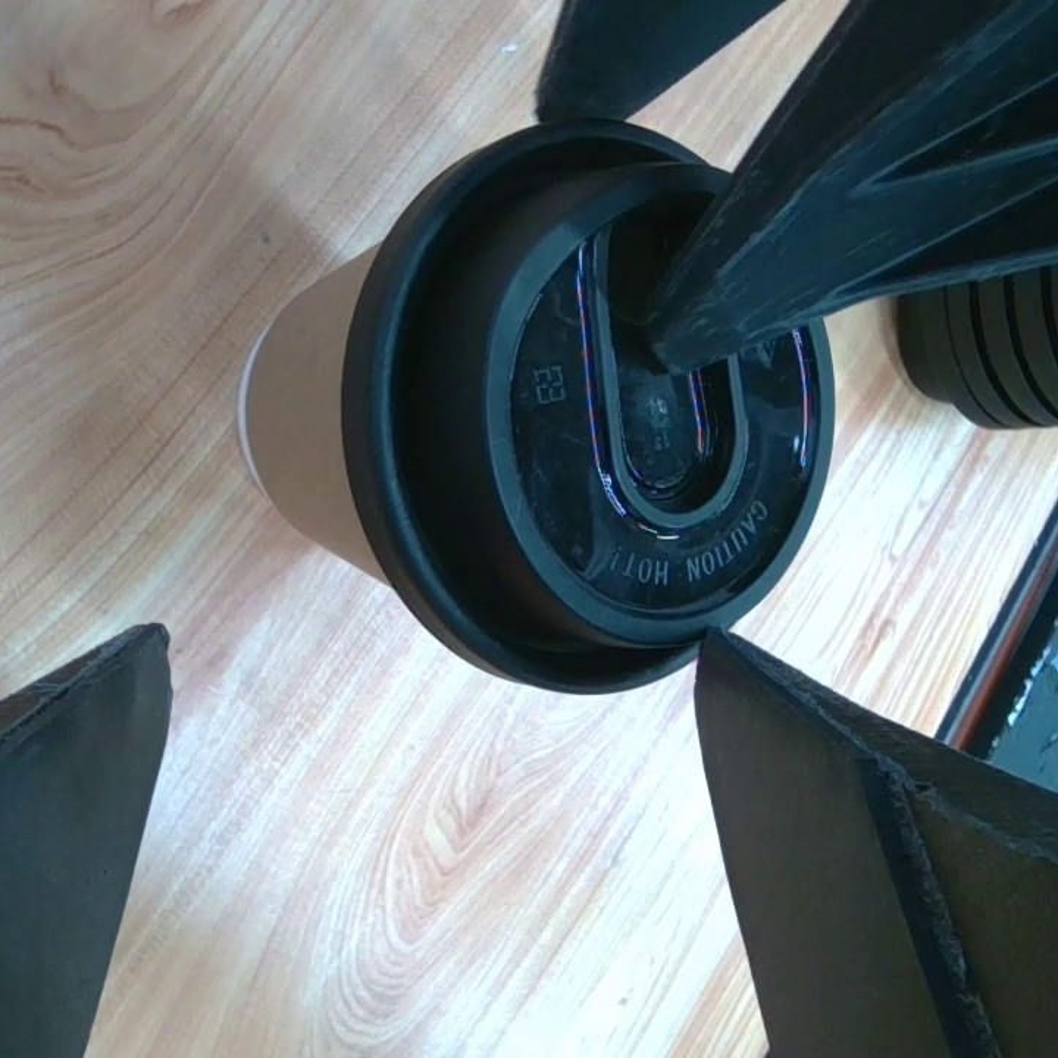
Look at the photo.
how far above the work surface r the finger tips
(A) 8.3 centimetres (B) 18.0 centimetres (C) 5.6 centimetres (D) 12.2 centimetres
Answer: A
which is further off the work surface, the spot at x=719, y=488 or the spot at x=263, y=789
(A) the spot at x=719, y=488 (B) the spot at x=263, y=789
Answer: A
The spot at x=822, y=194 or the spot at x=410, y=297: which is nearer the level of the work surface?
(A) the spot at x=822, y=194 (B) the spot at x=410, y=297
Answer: B
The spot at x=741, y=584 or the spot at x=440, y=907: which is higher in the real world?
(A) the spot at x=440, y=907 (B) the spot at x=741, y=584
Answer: B
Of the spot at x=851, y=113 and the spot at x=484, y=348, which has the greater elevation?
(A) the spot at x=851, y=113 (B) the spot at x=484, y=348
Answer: A
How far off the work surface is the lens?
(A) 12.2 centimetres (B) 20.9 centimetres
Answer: B
